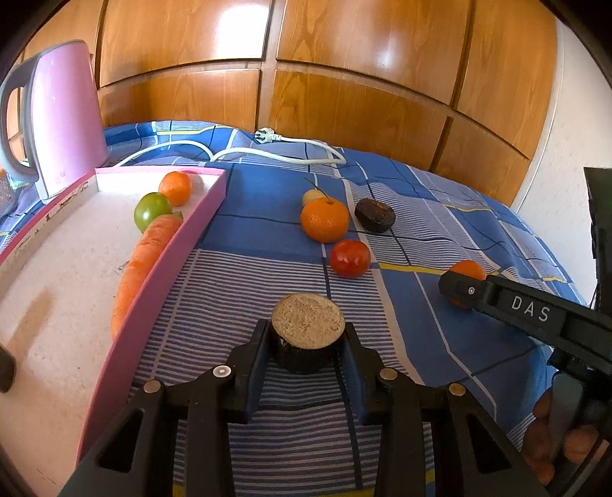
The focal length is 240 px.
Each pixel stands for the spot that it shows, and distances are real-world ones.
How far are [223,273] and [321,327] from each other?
80mm

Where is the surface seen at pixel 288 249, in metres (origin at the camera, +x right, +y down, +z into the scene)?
(-0.012, -0.013, 0.180)

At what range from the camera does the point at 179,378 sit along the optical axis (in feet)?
0.30

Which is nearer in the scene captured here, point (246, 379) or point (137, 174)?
point (246, 379)

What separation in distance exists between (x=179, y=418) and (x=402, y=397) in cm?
7.7

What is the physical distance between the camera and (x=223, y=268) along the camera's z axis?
0.15 metres

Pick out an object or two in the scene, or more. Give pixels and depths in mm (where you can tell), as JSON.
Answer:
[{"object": "pink kettle", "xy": [61, 115]}, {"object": "red tomato", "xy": [349, 258], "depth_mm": 156}, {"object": "small orange", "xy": [175, 187], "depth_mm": 176}, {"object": "pink tray", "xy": [180, 249], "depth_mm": 133}, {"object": "carrot", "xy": [143, 260], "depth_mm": 105}, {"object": "green fruit", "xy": [152, 209], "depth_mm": 143}]

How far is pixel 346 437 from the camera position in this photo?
0.08 m

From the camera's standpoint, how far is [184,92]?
1.001ft

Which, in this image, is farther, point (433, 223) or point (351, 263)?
point (433, 223)

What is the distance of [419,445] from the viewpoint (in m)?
0.04

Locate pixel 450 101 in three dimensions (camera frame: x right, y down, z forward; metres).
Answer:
(0.314, -0.353, 0.336)

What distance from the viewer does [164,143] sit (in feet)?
0.99

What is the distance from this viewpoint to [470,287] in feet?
0.40

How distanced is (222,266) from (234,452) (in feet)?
0.38

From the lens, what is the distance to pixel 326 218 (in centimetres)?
17.9

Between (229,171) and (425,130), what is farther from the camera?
(425,130)

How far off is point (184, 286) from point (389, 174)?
0.34 m
